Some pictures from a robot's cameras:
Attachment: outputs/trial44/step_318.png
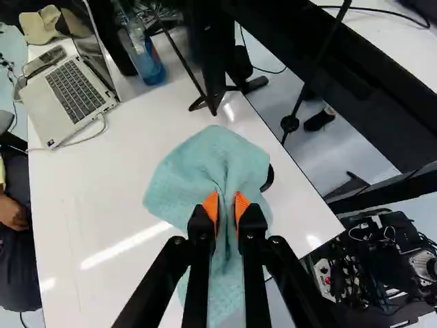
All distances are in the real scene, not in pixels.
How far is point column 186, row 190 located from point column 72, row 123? Around 45.4 centimeters.
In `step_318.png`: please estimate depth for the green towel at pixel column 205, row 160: 22.4 centimeters.
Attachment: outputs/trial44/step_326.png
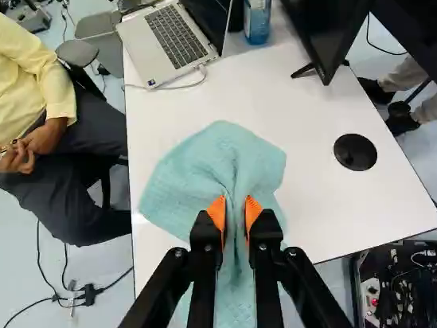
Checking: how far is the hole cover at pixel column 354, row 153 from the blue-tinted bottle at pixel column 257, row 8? Straight line: 41.8 centimeters.
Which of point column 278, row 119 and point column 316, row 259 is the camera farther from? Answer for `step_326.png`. Point column 278, row 119 is deeper.
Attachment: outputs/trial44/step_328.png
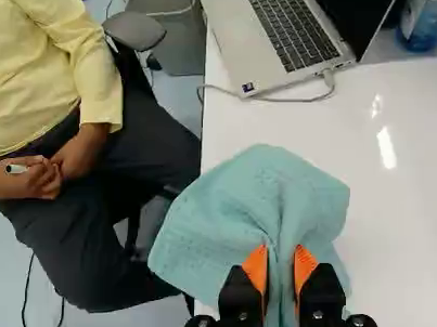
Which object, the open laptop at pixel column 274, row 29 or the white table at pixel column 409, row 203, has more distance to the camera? The open laptop is deeper.
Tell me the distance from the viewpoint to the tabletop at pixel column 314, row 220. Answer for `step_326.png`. I'd estimate 34.8 centimeters.
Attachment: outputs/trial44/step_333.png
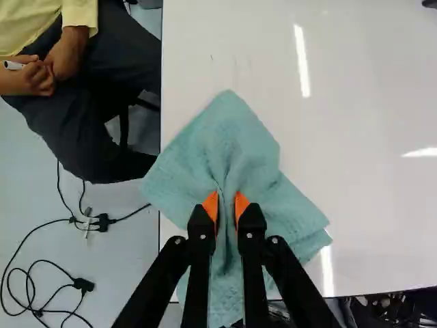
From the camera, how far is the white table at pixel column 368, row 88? The depth is 22.9 centimeters.
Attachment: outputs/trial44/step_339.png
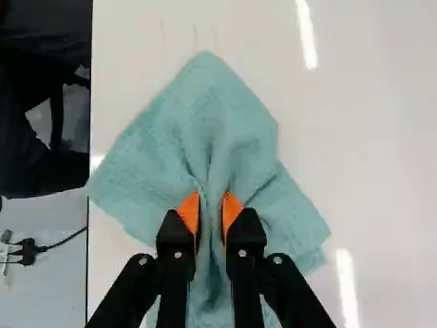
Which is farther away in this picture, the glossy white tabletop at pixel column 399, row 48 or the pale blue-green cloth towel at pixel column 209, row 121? The glossy white tabletop is further away.
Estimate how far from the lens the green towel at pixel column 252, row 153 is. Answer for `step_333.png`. Somewhere near 19.9 centimeters.
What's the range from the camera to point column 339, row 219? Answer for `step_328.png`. It's roughly 19.1 centimeters from the lens.
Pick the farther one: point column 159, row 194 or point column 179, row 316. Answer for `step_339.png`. It's point column 159, row 194.
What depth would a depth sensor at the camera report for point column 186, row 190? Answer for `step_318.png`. The camera is 21.8 centimeters from point column 186, row 190.
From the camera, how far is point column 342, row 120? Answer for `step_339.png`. It's about 22.7 centimeters away.
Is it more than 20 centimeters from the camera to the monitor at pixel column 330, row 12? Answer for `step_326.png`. Yes
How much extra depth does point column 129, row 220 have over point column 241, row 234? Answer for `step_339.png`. 5.8 centimeters farther.
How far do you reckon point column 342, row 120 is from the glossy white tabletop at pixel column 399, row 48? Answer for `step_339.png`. The distance is about 10.3 centimeters.
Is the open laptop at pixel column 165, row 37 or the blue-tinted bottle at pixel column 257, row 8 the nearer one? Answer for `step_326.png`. That would be the blue-tinted bottle.
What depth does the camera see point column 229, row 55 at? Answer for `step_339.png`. Around 24.2 centimeters.
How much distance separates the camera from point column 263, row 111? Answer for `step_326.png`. Roughly 46.3 centimeters.
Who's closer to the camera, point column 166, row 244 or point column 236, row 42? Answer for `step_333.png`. It looks like point column 166, row 244 is nearer.
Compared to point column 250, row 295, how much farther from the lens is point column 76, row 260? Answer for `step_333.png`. Something like 90.3 centimeters.
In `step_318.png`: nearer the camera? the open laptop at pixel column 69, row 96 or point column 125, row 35 Point column 125, row 35 is the nearer one.
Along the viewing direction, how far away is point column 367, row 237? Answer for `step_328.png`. Roughly 29.7 centimeters.
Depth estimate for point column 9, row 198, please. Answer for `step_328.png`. Approximately 65.8 centimeters.
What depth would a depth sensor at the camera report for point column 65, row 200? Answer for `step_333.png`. I'd estimate 105.0 centimeters.
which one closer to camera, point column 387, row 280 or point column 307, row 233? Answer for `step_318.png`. That's point column 307, row 233.
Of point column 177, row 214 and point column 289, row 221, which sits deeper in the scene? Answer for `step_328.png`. Point column 177, row 214 is further.
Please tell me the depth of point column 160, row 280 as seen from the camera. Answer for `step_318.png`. 9.6 centimeters from the camera.
